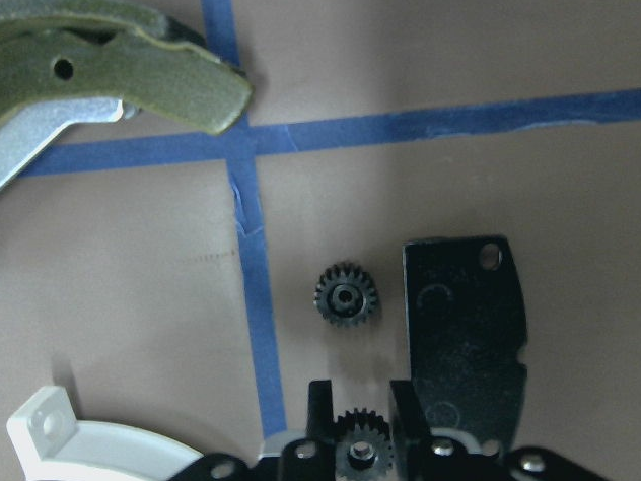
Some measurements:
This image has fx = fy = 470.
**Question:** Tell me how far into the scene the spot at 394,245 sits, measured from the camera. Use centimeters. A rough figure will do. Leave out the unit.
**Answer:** 17

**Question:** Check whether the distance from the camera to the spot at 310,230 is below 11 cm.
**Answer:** no

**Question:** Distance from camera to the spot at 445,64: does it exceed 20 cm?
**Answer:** no

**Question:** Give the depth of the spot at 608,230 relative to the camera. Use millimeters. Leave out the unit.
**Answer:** 163

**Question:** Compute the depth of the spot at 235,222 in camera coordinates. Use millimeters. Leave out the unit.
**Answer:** 170

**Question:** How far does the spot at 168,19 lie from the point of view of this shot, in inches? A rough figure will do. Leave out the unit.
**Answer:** 5

